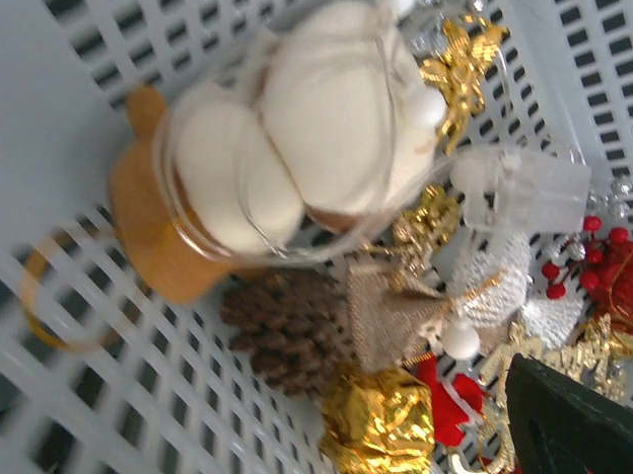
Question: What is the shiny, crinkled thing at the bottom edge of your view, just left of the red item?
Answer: A gold foil-wrapped object

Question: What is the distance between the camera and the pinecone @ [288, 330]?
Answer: ~160mm.

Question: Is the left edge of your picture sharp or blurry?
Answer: Blurry

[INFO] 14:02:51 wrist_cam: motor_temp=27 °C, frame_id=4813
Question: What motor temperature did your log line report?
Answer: 27 °C

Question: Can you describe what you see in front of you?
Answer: I'm looking into a light grey plastic basket with slotted sides, holding a mix of what look like Christmas decorations. There is a brown and cream soft-looking item, a pinecone, a burlap bow, red berries and several gold ornaments. A dark shape, possibly part of a gripper, pokes in at the lower right.

